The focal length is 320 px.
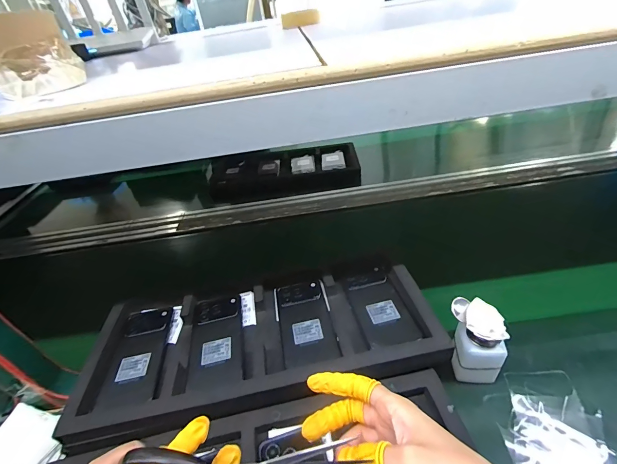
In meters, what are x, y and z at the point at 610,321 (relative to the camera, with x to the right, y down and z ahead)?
(0.489, 0.145, 0.513)

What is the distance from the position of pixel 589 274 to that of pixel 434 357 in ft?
1.420

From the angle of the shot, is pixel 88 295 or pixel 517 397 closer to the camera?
pixel 517 397

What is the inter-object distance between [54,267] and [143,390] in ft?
2.427

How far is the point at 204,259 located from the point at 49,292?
0.523 m

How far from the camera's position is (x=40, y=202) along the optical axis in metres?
1.114

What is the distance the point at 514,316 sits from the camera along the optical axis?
0.594 meters

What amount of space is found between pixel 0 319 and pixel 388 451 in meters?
0.638

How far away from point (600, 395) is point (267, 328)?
17.92 inches

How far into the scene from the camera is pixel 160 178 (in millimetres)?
1365

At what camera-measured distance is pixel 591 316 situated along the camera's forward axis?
53.0 centimetres

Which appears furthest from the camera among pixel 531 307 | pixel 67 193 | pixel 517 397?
pixel 67 193

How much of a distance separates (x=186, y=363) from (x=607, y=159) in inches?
46.07

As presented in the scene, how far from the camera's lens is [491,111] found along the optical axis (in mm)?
309

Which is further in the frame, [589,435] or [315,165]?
[315,165]

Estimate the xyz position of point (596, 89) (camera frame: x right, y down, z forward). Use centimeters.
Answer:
(27.6, -13.6, 30.3)

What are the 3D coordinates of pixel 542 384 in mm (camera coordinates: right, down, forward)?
(315, 205, 427)

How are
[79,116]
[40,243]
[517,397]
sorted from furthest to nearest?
[40,243], [517,397], [79,116]

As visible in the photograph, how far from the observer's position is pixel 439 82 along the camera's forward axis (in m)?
0.291

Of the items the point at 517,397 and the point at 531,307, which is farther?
the point at 531,307

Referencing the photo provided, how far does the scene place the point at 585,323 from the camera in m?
0.515

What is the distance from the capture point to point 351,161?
3.381 feet

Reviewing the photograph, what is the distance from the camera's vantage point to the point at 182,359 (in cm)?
44.1
